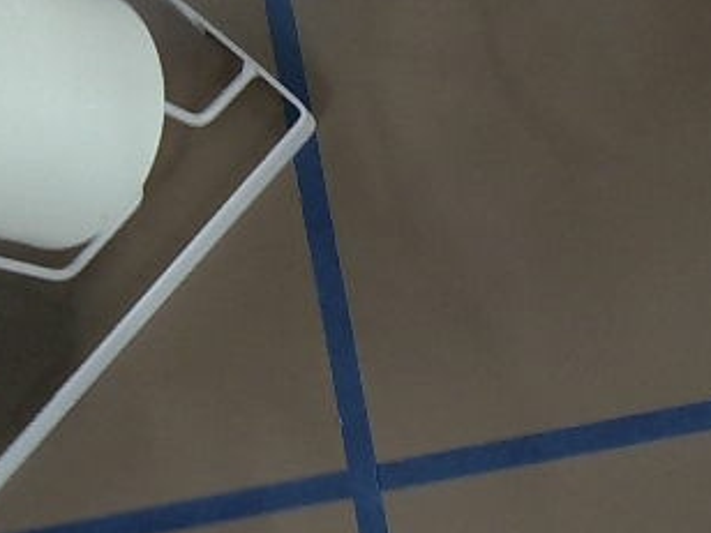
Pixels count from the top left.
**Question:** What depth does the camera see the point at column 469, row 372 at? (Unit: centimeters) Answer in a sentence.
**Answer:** Measured from the camera, the point at column 469, row 372 is 35.9 centimeters away.

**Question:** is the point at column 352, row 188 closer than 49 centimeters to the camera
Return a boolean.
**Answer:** true

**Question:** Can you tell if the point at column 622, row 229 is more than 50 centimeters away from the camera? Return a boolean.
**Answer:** false

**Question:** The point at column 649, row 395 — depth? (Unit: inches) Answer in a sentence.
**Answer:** From the viewpoint of this photo, the point at column 649, row 395 is 13.6 inches away.

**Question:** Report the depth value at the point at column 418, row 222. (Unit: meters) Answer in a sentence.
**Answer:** From the lens, the point at column 418, row 222 is about 0.370 meters away.

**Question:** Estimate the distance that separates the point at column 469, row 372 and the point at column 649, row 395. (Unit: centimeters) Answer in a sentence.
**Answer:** Going straight from the point at column 469, row 372 to the point at column 649, row 395 covers 6.0 centimeters.

